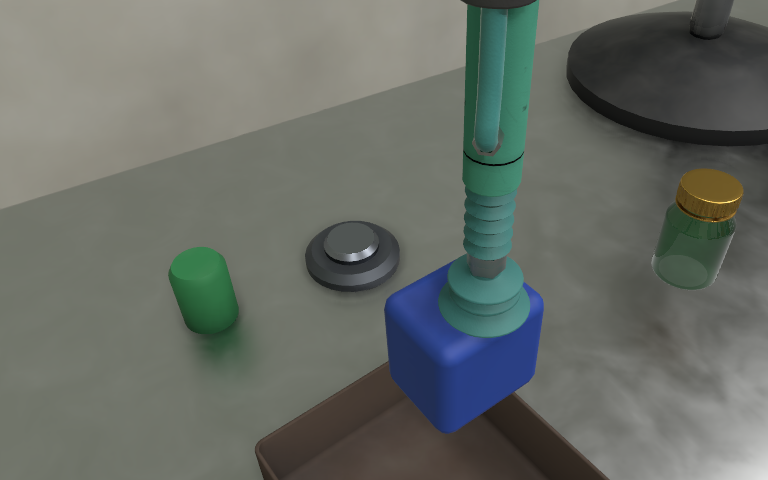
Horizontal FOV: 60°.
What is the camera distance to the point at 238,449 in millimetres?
492

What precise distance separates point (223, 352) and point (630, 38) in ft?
2.081

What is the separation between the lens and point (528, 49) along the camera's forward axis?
0.561ft

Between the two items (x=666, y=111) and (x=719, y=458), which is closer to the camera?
(x=719, y=458)

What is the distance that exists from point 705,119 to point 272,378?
21.67 inches

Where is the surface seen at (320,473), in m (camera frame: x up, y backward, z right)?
(-0.163, -0.468, -0.044)

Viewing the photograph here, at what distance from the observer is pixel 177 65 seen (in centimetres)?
167.5

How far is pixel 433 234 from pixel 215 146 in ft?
1.000

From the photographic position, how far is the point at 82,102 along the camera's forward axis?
161.6 centimetres

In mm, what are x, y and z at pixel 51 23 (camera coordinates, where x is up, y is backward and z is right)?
(479, -1485, -736)

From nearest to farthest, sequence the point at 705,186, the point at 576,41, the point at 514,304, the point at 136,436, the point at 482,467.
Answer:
the point at 514,304 < the point at 482,467 < the point at 136,436 < the point at 705,186 < the point at 576,41

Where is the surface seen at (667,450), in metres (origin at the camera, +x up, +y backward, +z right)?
(-0.149, -0.475, 0.201)

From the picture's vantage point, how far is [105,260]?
0.656m

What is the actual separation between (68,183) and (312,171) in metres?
1.210

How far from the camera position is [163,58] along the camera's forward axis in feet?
5.407

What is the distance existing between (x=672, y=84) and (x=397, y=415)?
52.6 centimetres

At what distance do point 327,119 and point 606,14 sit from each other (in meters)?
1.779

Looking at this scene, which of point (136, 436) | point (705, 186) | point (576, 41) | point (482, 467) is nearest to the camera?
point (482, 467)

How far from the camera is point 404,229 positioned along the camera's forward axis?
0.669 meters

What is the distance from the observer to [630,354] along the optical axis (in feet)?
1.770

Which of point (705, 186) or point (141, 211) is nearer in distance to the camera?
point (705, 186)

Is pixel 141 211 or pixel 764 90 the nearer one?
pixel 141 211

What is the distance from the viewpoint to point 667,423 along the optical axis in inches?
19.33
